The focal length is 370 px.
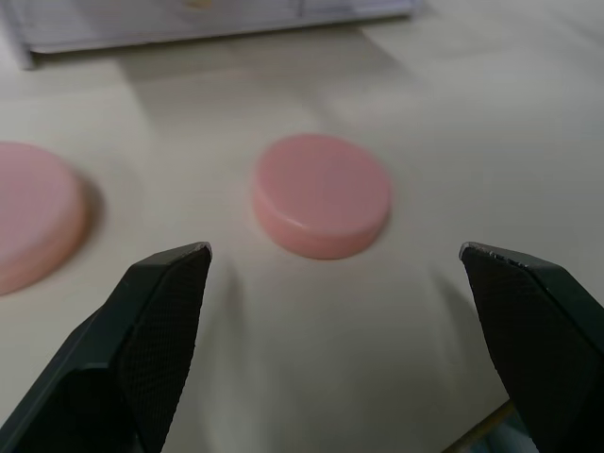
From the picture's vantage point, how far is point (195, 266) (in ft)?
0.294

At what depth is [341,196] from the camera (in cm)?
14.9

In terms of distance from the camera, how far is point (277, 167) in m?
0.151

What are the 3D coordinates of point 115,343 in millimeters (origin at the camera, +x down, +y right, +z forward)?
(19, -28, 57)

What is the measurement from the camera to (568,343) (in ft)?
0.200

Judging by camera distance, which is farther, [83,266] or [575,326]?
[83,266]

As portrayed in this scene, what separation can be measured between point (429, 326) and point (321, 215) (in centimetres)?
5.9

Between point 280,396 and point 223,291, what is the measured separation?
0.042 metres

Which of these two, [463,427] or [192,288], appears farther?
[463,427]

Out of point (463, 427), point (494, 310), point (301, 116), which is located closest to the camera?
point (494, 310)

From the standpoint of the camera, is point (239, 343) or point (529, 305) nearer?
point (529, 305)

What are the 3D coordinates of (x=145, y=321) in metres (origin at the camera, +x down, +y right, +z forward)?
(0.017, -0.026, 0.062)

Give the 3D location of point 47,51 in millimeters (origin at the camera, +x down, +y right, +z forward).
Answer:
(-88, -130, 192)

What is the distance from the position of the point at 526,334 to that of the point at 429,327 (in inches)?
2.79

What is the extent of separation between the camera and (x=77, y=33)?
19.2 centimetres

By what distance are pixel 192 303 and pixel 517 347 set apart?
0.071 m

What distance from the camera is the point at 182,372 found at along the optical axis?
0.079m

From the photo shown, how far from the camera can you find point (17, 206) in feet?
0.419

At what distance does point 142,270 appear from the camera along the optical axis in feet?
0.239

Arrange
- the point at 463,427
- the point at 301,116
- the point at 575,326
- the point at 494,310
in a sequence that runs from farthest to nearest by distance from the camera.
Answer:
the point at 301,116 → the point at 463,427 → the point at 494,310 → the point at 575,326

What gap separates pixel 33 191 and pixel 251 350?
9.6cm

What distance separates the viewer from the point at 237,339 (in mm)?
126
